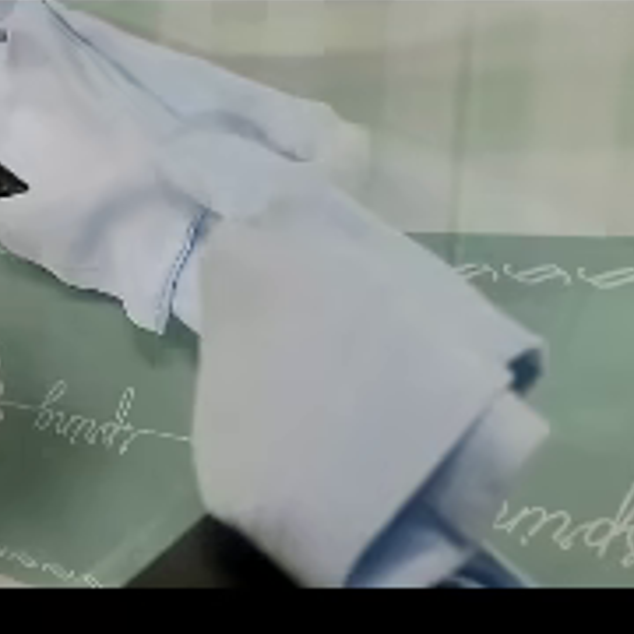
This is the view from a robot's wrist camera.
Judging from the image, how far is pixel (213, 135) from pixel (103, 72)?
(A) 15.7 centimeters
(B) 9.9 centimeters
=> (B)
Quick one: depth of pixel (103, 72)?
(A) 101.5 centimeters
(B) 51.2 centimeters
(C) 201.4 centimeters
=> (B)
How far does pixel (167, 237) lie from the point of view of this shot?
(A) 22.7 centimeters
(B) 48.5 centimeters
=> (B)
